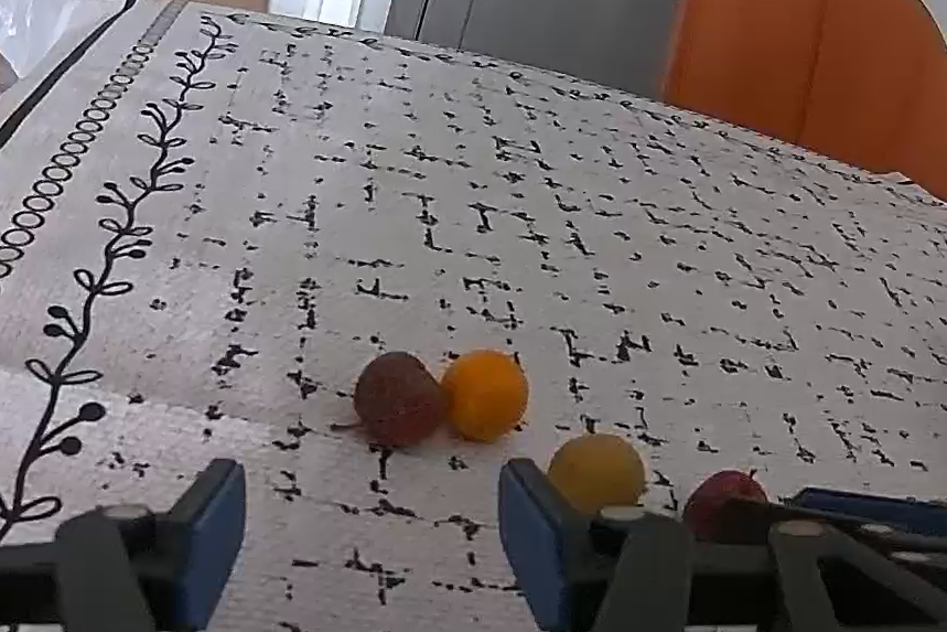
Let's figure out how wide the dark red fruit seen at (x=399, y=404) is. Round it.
roughly 0.02 m
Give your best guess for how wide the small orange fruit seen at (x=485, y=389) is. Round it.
roughly 0.02 m
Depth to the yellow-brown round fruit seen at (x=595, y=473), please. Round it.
roughly 0.20 m
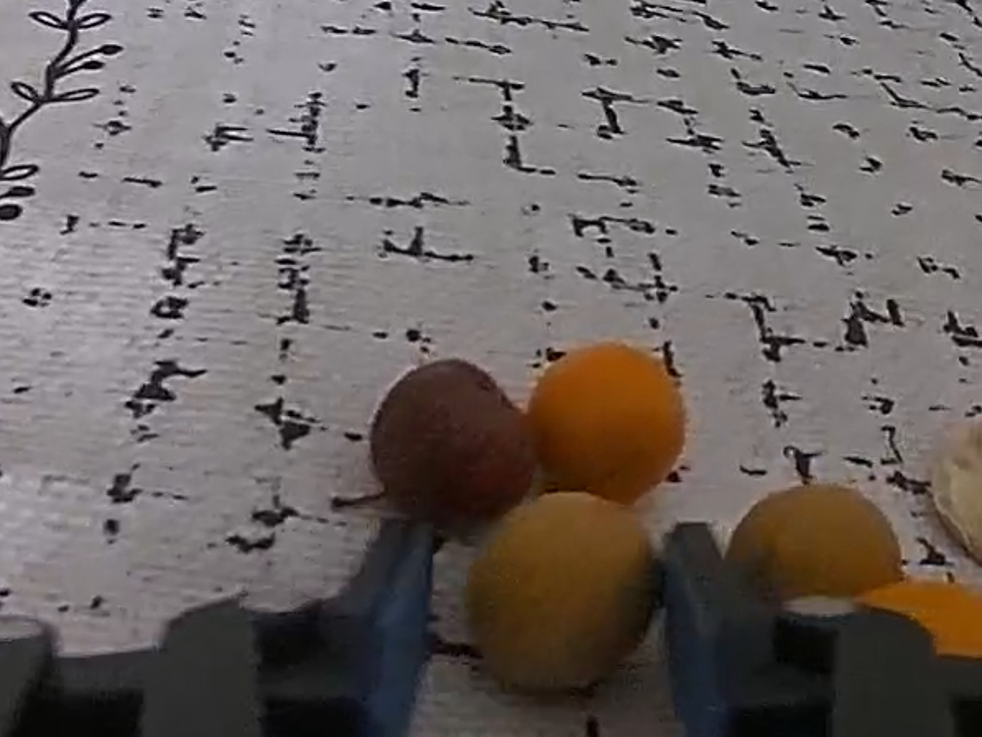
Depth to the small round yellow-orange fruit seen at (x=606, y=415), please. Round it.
roughly 0.19 m
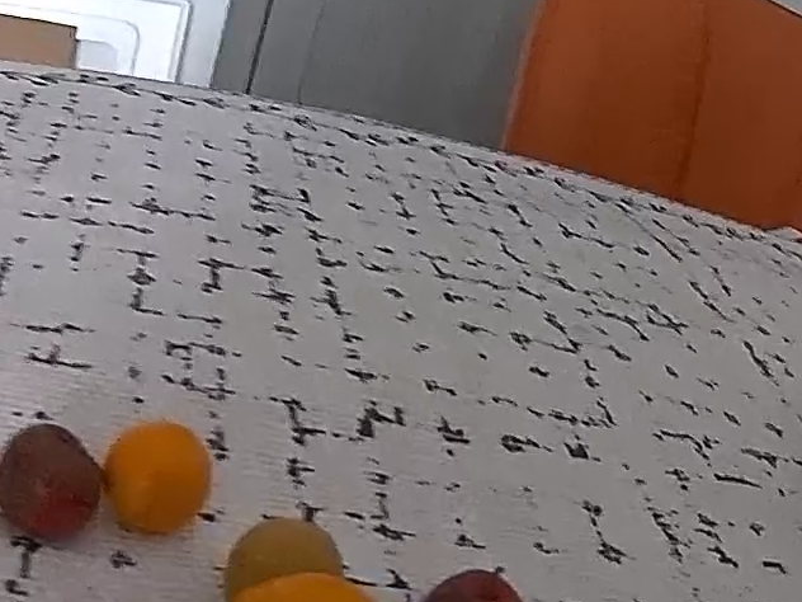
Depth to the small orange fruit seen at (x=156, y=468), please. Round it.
roughly 0.21 m
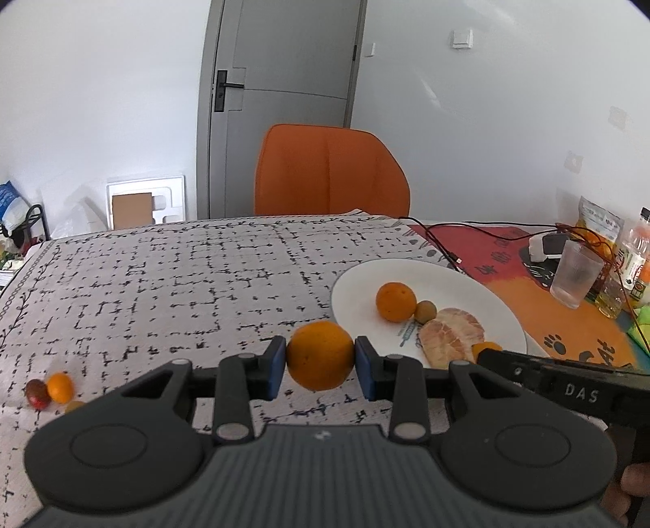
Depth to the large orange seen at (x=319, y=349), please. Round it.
roughly 0.13 m
